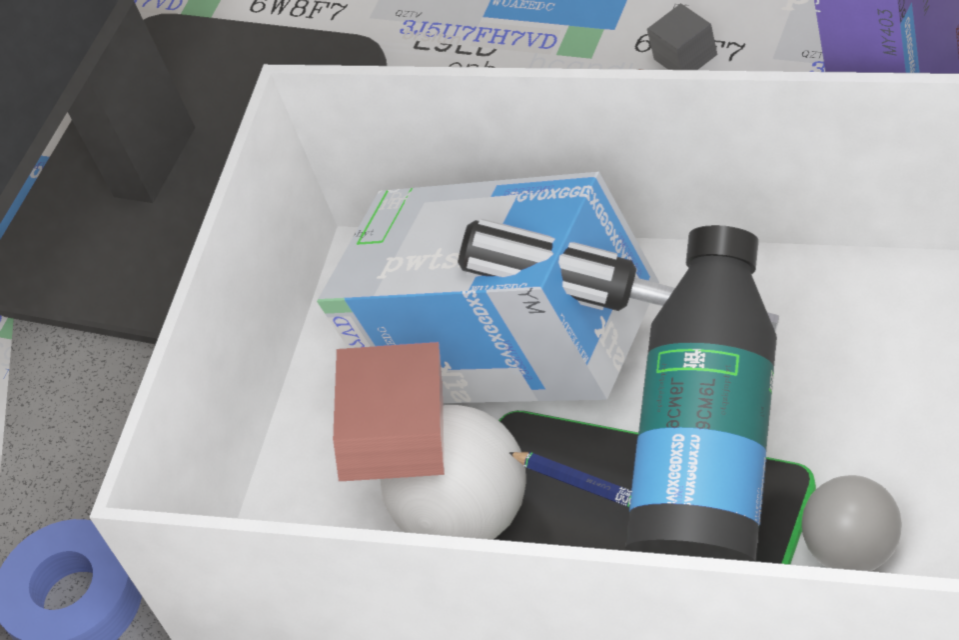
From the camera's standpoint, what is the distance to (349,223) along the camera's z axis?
117.2cm

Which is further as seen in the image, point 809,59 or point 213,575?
point 809,59

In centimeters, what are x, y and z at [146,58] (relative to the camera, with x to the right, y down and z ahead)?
(-17.5, -13.7, 118.1)

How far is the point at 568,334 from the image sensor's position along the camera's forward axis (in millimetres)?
993

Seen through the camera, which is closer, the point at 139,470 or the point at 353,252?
the point at 139,470

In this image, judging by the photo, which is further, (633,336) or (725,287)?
(633,336)

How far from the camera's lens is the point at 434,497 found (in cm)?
97.9

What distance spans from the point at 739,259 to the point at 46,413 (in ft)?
1.30

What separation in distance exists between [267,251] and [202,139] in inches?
6.25

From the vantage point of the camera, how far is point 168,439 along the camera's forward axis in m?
1.00

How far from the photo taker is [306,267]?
1140 mm

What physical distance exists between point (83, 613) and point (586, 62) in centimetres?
40.5

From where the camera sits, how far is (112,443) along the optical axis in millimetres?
1126

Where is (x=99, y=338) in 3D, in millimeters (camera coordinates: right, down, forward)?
(-198, 10, 1171)

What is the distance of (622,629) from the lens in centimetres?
91.7

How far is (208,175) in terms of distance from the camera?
3.976 feet

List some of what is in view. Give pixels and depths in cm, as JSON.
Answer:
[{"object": "block", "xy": [389, 412], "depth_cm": 96.1}]

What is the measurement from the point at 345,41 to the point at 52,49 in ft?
0.70
